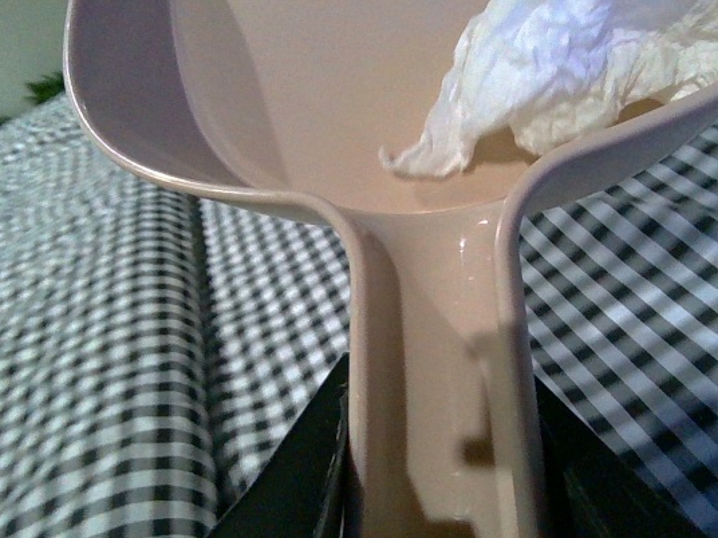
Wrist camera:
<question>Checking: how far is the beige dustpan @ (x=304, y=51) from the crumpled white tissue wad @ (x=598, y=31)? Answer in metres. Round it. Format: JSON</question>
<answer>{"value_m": 0.11}</answer>
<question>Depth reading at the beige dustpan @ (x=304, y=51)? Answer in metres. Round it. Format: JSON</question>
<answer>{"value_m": 0.20}</answer>
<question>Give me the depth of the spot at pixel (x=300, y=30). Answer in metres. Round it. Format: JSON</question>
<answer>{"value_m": 0.20}</answer>
